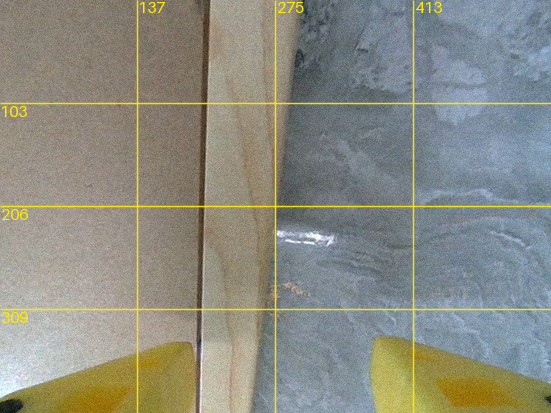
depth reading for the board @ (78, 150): 0.085 m
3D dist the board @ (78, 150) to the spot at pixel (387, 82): 0.069 m
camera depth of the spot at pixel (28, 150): 0.086 m
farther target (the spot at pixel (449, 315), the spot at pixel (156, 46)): the spot at pixel (449, 315)
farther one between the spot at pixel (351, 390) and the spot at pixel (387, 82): the spot at pixel (351, 390)
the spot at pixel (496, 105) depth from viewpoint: 0.083 m
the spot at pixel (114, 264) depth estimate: 0.098 m
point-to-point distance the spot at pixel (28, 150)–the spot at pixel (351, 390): 0.114 m
